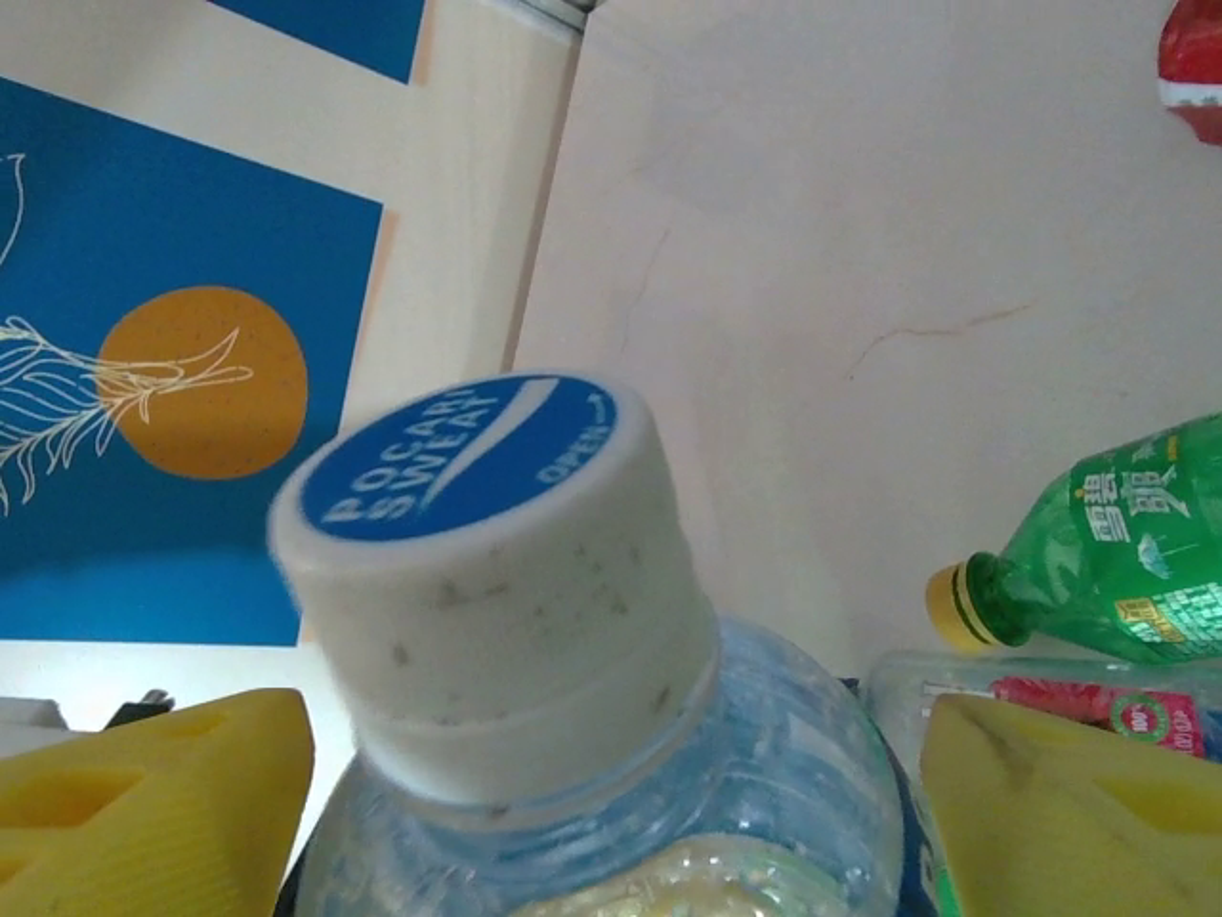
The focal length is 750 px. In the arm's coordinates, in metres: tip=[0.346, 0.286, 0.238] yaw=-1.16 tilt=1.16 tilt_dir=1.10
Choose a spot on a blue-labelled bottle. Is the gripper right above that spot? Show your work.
Blue-labelled bottle: at (583, 746)
Where the gripper would land: (1196, 720)
Offset right in the picture ≈ 0.014 m, after correcting for the viewing angle (in raw pixels, the point is left of the landing spot)
Offset up in the picture ≈ -0.002 m
Picture right, in the arm's axes = (cos(yaw), sin(yaw)) = (cos(-1.16), sin(-1.16)) = (0.399, -0.917)
Picture up, in the arm's axes = (-sin(yaw), cos(yaw)) = (0.917, 0.399)
Move = offset right * picture right + offset up * picture up = 0.014 * (0.399, -0.917) + (-0.002) * (0.917, 0.399) = (0.004, -0.014) m
Target = tip + move = (0.346, 0.286) + (0.004, -0.014) = (0.350, 0.272) m
Length of the move = sqrt(0.004^2 + (-0.014)^2) = 0.015 m
Lined up (within 0.02 m)? 0.015 < 0.02, so yes
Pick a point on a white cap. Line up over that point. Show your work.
White cap: at (482, 553)
Where the gripper would land: (1196, 720)
Offset right in the picture ≈ 0.023 m, after correcting for the viewing angle (in raw pixels, the point is left of the landing spot)
Offset up in the picture ≈ 0.015 m
Picture right, in the arm's axes = (cos(yaw), sin(yaw)) = (cos(-1.16), sin(-1.16)) = (0.399, -0.917)
Picture up, in the arm's axes = (-sin(yaw), cos(yaw)) = (0.917, 0.399)
Move = offset right * picture right + offset up * picture up = 0.023 * (0.399, -0.917) + 0.015 * (0.917, 0.399) = (0.023, -0.015) m
Target = tip + move = (0.346, 0.286) + (0.023, -0.015) = (0.369, 0.271) m
Length of the move = sqrt(0.023^2 + (-0.015)^2) = 0.027 m
Lined up before the move (within 0.02 m)? 0.027 >= 0.02, so no
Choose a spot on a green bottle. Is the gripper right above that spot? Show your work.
Green bottle: at (1110, 568)
Where the gripper would land: (1196, 720)
Offset right in the picture ≈ -0.006 m
Offset up in the picture ≈ 0.039 m
Picture right, in the arm's axes = (cos(yaw), sin(yaw)) = (cos(-1.16), sin(-1.16)) = (0.399, -0.917)
Picture up, in the arm's axes = (-sin(yaw), cos(yaw)) = (0.917, 0.399)
Move = offset right * picture right + offset up * picture up = -0.006 * (0.399, -0.917) + 0.039 * (0.917, 0.399) = (0.033, 0.021) m
Target = tip + move = (0.346, 0.286) + (0.033, 0.021) = (0.379, 0.307) m
Length of the move = sqrt(0.033^2 + 0.021^2) = 0.039 m
Lined up (within 0.02 m)? 0.039 >= 0.02, so no
